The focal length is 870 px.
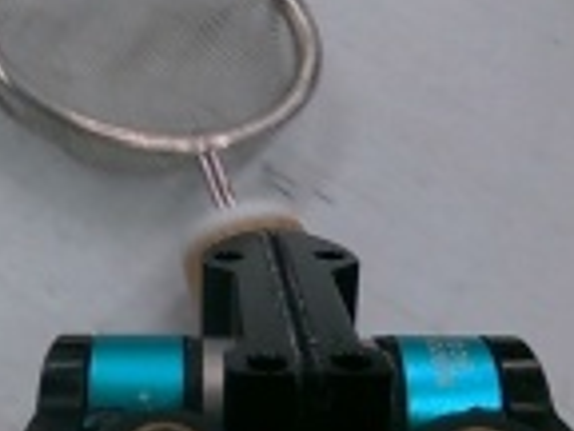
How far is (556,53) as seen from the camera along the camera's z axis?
22.2 centimetres

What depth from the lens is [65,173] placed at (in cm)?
15.9

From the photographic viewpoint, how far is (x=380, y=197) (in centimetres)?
17.7

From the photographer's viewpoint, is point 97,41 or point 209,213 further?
point 97,41

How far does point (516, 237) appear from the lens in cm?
17.9

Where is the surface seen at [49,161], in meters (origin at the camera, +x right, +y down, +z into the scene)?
(-0.045, -0.010, 0.160)

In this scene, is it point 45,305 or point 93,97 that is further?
point 93,97

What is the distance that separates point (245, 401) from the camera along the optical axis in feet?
0.244

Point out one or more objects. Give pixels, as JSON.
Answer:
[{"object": "mesh ring", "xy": [141, 33]}]

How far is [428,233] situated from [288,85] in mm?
42

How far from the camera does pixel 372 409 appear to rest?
7.3cm

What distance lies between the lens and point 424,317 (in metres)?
0.160

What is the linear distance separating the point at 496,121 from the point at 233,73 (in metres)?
0.060

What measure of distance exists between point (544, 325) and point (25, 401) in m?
0.096

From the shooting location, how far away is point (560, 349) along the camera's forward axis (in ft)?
0.539

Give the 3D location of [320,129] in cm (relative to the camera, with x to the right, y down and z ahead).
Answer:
(0.6, -1.8, 18.4)

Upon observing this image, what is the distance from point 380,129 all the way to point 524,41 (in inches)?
2.19

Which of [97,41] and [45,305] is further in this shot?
[97,41]
